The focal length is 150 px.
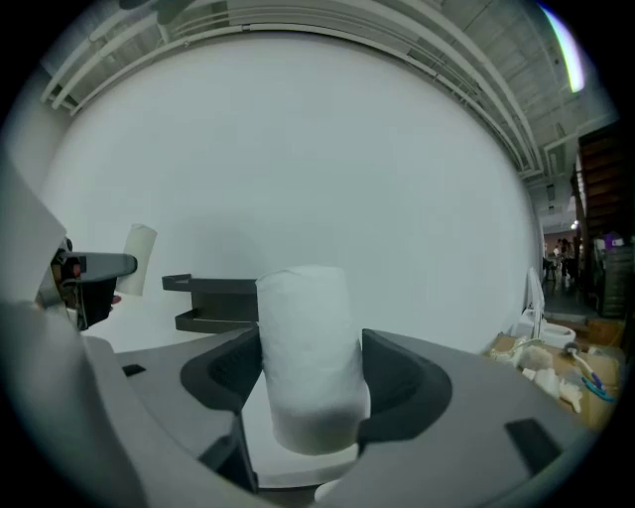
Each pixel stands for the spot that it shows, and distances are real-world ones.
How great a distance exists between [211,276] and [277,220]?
0.592 ft

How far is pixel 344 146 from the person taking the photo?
356mm

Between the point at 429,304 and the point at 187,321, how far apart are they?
1.896ft

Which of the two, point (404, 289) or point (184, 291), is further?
point (404, 289)

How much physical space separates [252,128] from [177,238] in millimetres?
334

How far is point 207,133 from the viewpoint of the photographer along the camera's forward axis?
0.938ft

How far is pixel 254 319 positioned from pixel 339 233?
256mm

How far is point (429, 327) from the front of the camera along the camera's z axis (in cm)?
37.2

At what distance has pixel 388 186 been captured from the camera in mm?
372

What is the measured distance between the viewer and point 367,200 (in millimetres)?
354

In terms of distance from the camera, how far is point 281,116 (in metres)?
0.33

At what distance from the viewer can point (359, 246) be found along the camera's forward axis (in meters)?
0.34

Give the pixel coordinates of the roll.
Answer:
(310,358)

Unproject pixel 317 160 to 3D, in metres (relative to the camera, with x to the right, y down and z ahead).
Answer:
(0.001, -0.233, 0.336)

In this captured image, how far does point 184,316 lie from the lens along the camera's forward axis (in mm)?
197

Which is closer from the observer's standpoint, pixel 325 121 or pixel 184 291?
pixel 184 291

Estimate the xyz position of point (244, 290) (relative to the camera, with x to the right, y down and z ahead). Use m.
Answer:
(-0.100, 0.050, 0.193)

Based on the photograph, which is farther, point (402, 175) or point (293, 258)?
point (402, 175)
